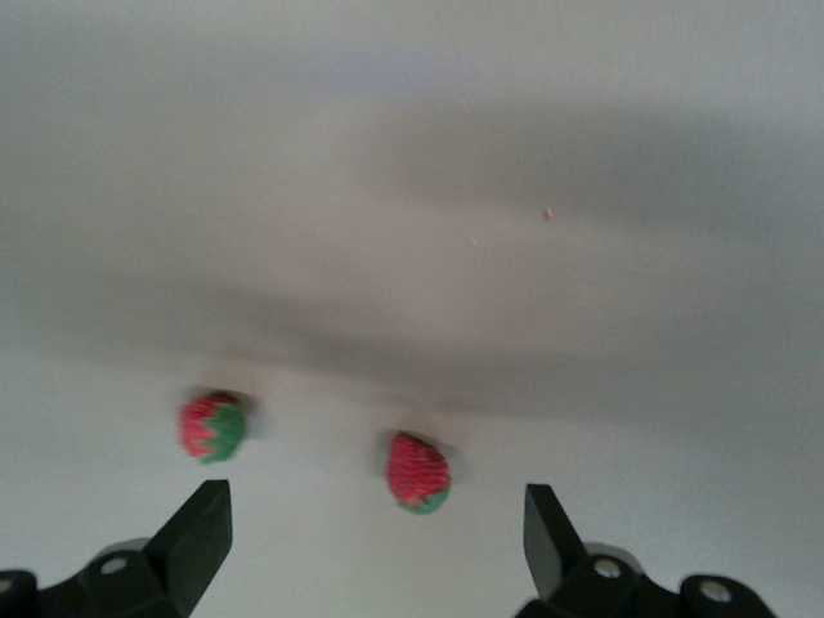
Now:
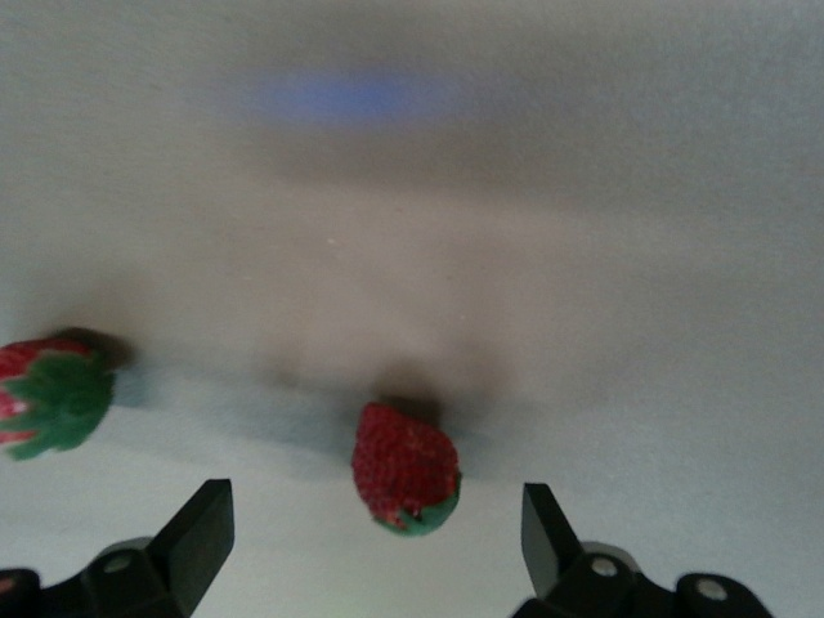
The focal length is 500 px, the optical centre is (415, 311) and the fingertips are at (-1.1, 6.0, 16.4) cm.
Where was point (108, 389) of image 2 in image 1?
[243, 426]
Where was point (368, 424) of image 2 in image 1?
[395, 445]
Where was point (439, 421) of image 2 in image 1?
[438, 446]
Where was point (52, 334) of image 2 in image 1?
[213, 393]
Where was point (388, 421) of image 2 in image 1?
[407, 444]
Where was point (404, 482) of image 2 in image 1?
[417, 480]
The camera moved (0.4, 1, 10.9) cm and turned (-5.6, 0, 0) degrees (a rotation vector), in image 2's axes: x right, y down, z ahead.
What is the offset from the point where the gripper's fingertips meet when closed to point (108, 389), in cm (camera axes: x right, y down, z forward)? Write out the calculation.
Match in image 1: (243, 426)
Lens distortion: small
Without the rotation = (243, 426) rotated by (5.6, 0, 0) degrees = (246, 376)
Parallax in x = 246 - 108 = 138 px
Pixels from centre = 246 - 415 = -169 px
Depth = (focal length * move right - pixels from centre * move ahead) / parallax = (500 * 0.4 - (-169) * 10.9) / 138 = (200 - (-1842.1)) / 138 = 2042.1 / 138 = 14.8 cm
Right of the camera = (x - centre x) * depth / focal length = (108 - 415) * 14.8 / 500 = -9.1 cm
Down from the camera = (y - centre y) * depth / focal length = (389 - 311) * 14.8 / 500 = 2.3 cm
From the fingertips = (right, down, depth) - fingertips = (-9.1, 2.3, 14.8) - (-1.1, 6.0, 16.4) = (-8.0, -3.7, -1.6) cm
Between the fingers? no
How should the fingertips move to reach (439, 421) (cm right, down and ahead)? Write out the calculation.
Match in image 1: (438, 446)
Lens distortion: small
Without the rotation = (438, 446) rotated by (5.6, 0, 0) degrees = (438, 395)
Parallax in y = 395 - 421 = -26 px
Pixels from centre = 395 - 311 = 84 px
Depth = (focal length * move down - pixels from centre * move ahead) / parallax = (500 * 1 - 84 * 10.9) / (-26) = (500 - 915.6) / (-26) = -415.6 / (-26) = 16.0 cm
Right of the camera = (x - centre x) * depth / focal length = (439 - 415) * 16.0 / 500 = 0.8 cm
Down from the camera = (y - centre y) * depth / focal length = (421 - 311) * 16.0 / 500 = 3.5 cm
From the fingertips = (right, down, depth) - fingertips = (0.8, 3.5, 16.0) - (-1.1, 6.0, 16.4) = (1.9, -2.5, -0.4) cm
Between the fingers? no
